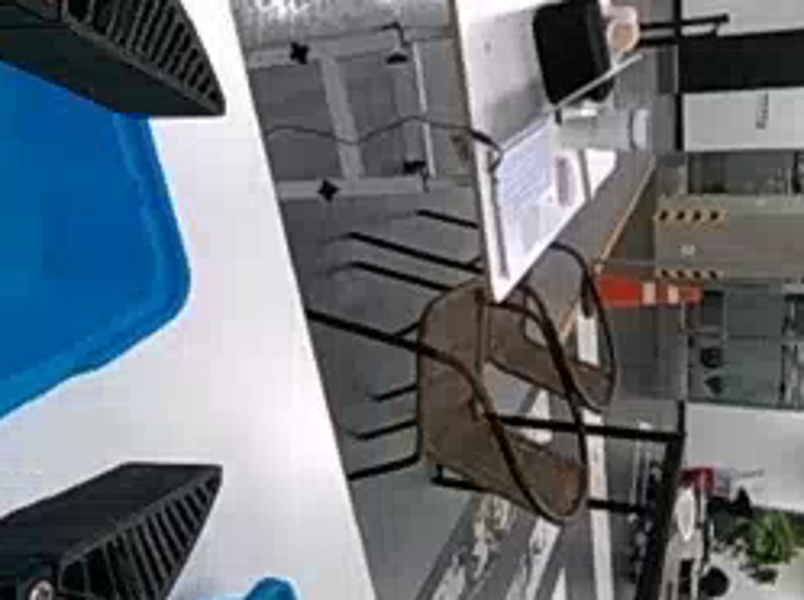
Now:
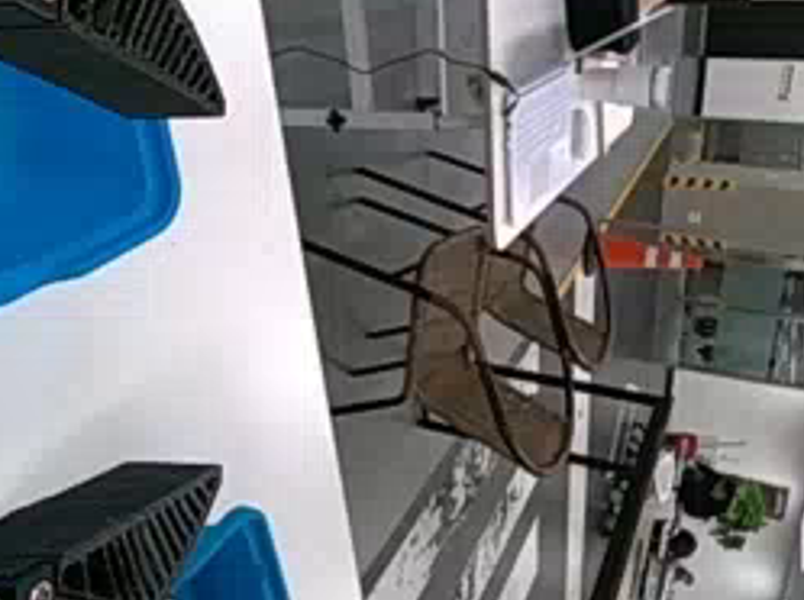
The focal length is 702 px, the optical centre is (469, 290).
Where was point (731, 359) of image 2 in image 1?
[740, 388]
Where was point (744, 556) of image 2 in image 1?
[778, 590]
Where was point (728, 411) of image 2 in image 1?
[743, 441]
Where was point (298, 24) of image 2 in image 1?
[284, 102]
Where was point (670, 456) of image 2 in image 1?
[689, 492]
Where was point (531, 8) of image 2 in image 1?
[506, 67]
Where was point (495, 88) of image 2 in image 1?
[479, 147]
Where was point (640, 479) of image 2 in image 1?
[662, 518]
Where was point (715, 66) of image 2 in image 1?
[691, 101]
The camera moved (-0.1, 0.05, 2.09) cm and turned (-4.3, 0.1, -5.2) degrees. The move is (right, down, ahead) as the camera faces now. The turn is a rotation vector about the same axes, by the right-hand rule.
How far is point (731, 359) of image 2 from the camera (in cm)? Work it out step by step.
Same point in image 1: (740, 388)
Lens distortion: small
With the camera's turn undone = (740, 388) rotated by (4.3, -0.1, 5.2) degrees = (729, 359)
Parallax in x = 729 - 731 = -2 px, too small to triangulate
Depth ≈ 1074.3 cm
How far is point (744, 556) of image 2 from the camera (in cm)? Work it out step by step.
Same point in image 1: (778, 590)
Lens distortion: small
With the camera's turn undone = (778, 590) rotated by (4.3, -0.1, 5.2) degrees = (742, 555)
Parallax in x = 742 - 744 = -2 px, too small to triangulate
Depth ≈ 964.9 cm
